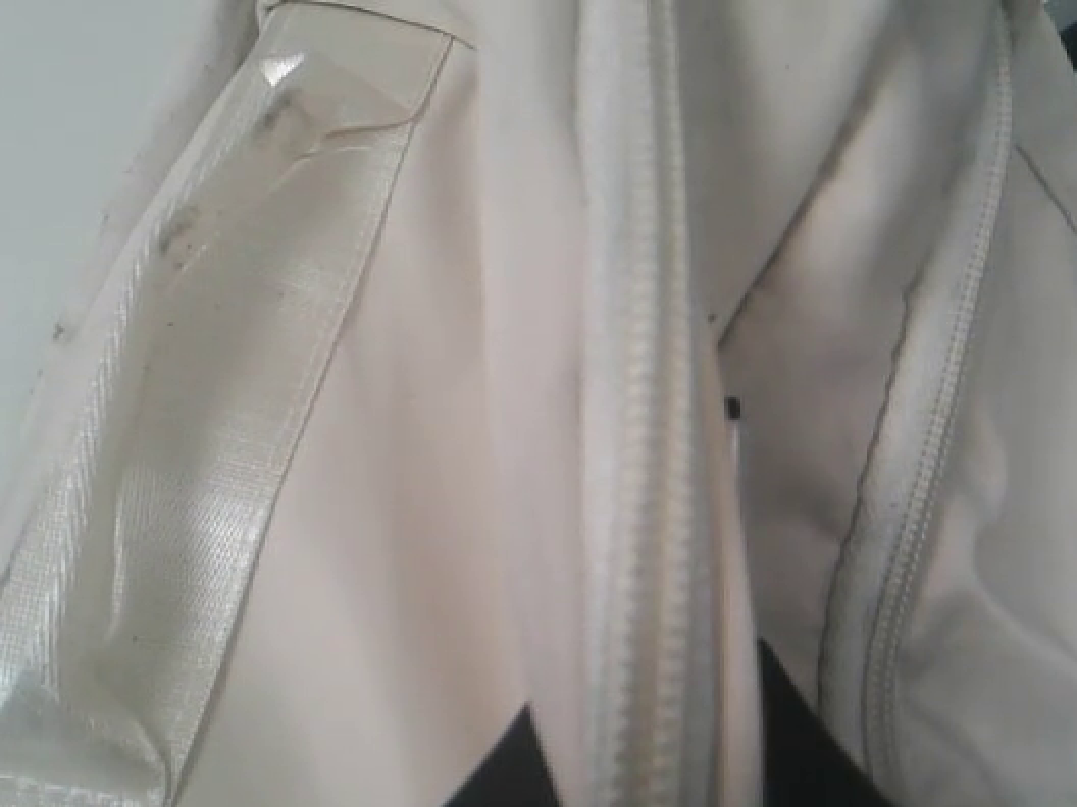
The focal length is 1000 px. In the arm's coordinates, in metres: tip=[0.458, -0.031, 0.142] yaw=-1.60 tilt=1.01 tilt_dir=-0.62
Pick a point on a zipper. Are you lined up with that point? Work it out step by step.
Zipper: pixel (655, 512)
Going straight down, the gripper lands at: (337, 771)
Error right in the image ~ -0.025 m (as if seen from straight overhead; perspective puts the point's pixel right of the landing spot)
Error up in the image ~ 0.011 m
Image right, in the arm's axes = (cos(yaw), sin(yaw)) = (cos(-1.60), sin(-1.60)) = (-0.029, -1.000)
Image up, in the arm's axes = (-sin(yaw), cos(yaw)) = (1.000, -0.029)
Move = error right * image right + error up * image up = -0.025 * (-0.029, -1.000) + 0.011 * (1.000, -0.029) = (0.012, 0.025) m
New position = tip + move = (0.458, -0.031) + (0.012, 0.025) = (0.470, -0.006) m
Distance to move = sqrt(0.012**2 + 0.025**2) = 0.028 m
Lined up (within 0.02 m)? 0.028 >= 0.02, so no
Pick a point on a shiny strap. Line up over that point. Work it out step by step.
Shiny strap: pixel (182, 512)
Going straight down, the gripper lands at: (337, 771)
Error right in the image ~ -0.029 m
Error up in the image ~ 0.045 m
Image right, in the arm's axes = (cos(yaw), sin(yaw)) = (cos(-1.60), sin(-1.60)) = (-0.029, -1.000)
Image up, in the arm's axes = (-sin(yaw), cos(yaw)) = (1.000, -0.029)
Move = error right * image right + error up * image up = -0.029 * (-0.029, -1.000) + 0.045 * (1.000, -0.029) = (0.046, 0.028) m
New position = tip + move = (0.458, -0.031) + (0.046, 0.028) = (0.504, -0.003) m
Distance to move = sqrt(0.046**2 + 0.028**2) = 0.054 m
Lined up to begin with (within 0.02 m)? 0.054 >= 0.02, so no
